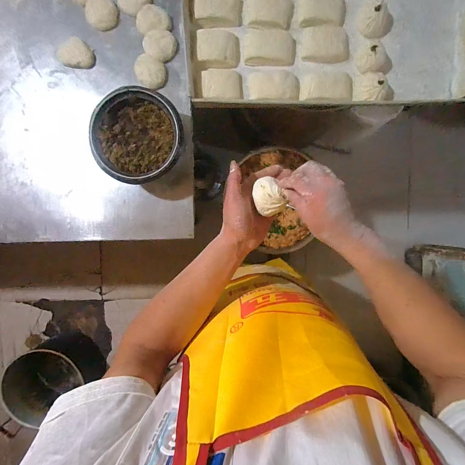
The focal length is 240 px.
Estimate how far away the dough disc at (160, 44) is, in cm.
55.7
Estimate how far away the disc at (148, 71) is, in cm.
55.9
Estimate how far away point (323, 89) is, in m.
0.514
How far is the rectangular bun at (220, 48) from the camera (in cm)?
52.3
